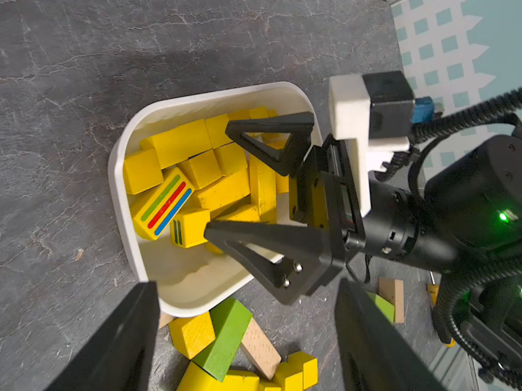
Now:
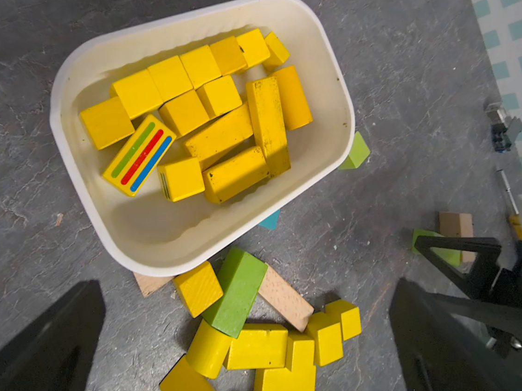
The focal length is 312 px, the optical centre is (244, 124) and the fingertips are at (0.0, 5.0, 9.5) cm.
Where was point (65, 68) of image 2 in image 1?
[132, 124]
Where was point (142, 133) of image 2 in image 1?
[169, 183]
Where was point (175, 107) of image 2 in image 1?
[196, 163]
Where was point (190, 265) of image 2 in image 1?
[203, 308]
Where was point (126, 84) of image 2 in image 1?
[162, 138]
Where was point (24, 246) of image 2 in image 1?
[44, 278]
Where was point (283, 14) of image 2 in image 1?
[286, 98]
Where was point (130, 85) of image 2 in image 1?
[164, 140]
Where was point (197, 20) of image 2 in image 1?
[230, 96]
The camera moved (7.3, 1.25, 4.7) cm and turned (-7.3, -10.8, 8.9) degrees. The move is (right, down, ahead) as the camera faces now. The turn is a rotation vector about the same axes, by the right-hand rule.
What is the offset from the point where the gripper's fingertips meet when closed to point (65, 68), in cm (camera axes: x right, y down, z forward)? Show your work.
Same point in image 1: (132, 124)
Lens distortion: small
With the camera's turn undone = (132, 124) rotated by (7.3, 10.8, -8.9) degrees = (193, 97)
Disparity in x = 193 − 65 = 128 px
Pixels from centre = 193 − 244 = -51 px
Depth = (focal length × move right − pixels from centre × move ahead) ÷ disparity = (312 × 7.3 − (-51) × 4.7) ÷ 128 = (2277.6 − (-239.7)) ÷ 128 = 2517.3 ÷ 128 = 19.7 cm
Right of the camera ≈ -11.3 cm
Down from the camera ≈ -3.3 cm
From the fingertips = (right, down, depth) − fingertips = (-11.3, -3.3, 19.7) − (0.0, 5.0, 9.5) = (-11.3, -8.3, 10.2) cm
Is that point where the fingertips would close? no
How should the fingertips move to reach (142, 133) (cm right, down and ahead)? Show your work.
Same point in image 1: (169, 183)
Lens distortion: small
With the camera's turn undone = (169, 183) rotated by (7.3, 10.8, -8.9) degrees = (236, 148)
Disparity in x = 236 − 142 = 94 px
Pixels from centre = 236 − 244 = -8 px
Depth = (focal length × move right − pixels from centre × move ahead) ÷ disparity = (312 × 7.3 − (-8) × 4.7) ÷ 94 = (2277.6 − (-37.6)) ÷ 94 = 2315.2 ÷ 94 = 24.6 cm
Right of the camera = (x − centre x) × depth ÷ focal length = (142 − 244) × 24.6 ÷ 312 = -8.0 cm
Down from the camera = (y − centre y) × depth ÷ focal length = (133 − 124) × 24.6 ÷ 312 = 0.7 cm
From the fingertips = (right, down, depth) − fingertips = (-8.0, 0.7, 24.6) − (0.0, 5.0, 9.5) = (-8.0, -4.3, 15.1) cm
Is that point where the fingertips would close? no
